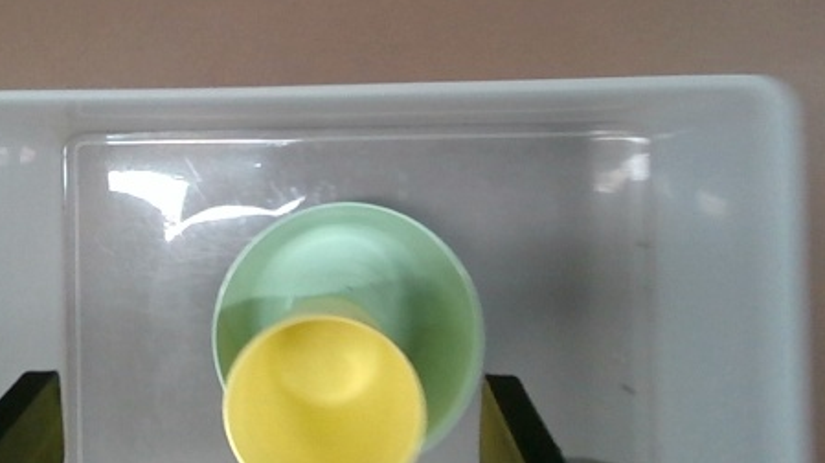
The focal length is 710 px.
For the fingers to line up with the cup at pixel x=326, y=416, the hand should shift 0.6 in to the right.
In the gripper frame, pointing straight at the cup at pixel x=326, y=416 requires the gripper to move down.
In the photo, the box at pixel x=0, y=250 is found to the left of the gripper.
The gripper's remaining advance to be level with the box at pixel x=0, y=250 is 5.4 in.
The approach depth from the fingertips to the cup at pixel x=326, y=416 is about 6.3 in.
